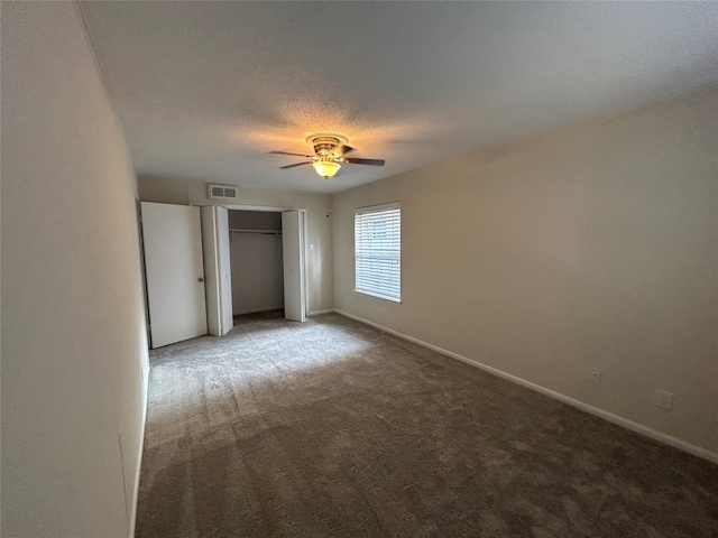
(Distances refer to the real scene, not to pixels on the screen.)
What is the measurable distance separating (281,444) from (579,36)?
9.71 feet

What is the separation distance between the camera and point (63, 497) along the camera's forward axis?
0.72 metres

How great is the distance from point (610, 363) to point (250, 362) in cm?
355

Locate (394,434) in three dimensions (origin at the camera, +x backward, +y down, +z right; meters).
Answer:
(-2.30, 1.25, 0.27)

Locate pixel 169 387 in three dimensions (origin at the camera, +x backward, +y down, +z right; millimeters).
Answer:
(-3035, 1181, -1886)

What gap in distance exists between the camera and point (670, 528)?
5.13ft

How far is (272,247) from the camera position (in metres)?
6.41

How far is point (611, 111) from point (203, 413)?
158 inches

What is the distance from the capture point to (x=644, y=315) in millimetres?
2270

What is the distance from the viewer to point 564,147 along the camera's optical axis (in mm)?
2609

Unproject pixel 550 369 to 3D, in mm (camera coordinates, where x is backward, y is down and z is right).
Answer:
(-2830, 934, 1779)

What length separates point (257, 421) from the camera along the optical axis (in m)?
2.46

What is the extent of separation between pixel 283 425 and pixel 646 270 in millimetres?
2996

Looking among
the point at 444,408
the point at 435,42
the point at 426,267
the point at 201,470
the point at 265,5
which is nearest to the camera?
the point at 265,5

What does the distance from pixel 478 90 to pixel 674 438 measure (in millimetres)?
2785

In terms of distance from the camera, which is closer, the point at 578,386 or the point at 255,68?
the point at 255,68

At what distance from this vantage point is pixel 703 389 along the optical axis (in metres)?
2.05

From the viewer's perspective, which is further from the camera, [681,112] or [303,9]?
[681,112]

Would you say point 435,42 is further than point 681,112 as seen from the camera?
No

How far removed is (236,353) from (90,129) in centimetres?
309

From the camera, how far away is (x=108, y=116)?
1.87 meters

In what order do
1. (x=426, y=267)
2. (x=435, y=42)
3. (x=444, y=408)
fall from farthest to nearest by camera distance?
(x=426, y=267)
(x=444, y=408)
(x=435, y=42)

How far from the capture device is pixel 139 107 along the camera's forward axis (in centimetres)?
208
